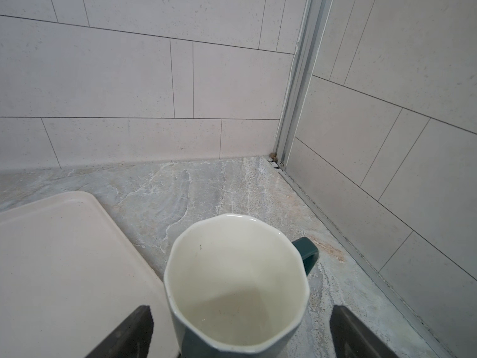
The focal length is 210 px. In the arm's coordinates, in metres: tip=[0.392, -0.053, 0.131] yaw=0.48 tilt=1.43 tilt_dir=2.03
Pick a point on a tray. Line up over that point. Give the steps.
Tray: at (33, 272)
Going straight down, the gripper lands: below the image
Error right in the image ~ -0.217 m
Error up in the image ~ 0.093 m
Image right, in the arm's axes = (cos(yaw), sin(yaw)) = (cos(0.48), sin(0.48)) = (0.887, 0.462)
Image up, in the arm's axes = (-sin(yaw), cos(yaw)) = (-0.462, 0.887)
Move = error right * image right + error up * image up = -0.217 * (0.887, 0.462) + 0.093 * (-0.462, 0.887) = (-0.235, -0.018) m
New position = tip + move = (0.392, -0.053) + (-0.235, -0.018) = (0.157, -0.071) m
Length of the move = sqrt((-0.235)**2 + (-0.018)**2) = 0.236 m
Lined up before moving (within 0.02 m)? 0.236 >= 0.02, so no
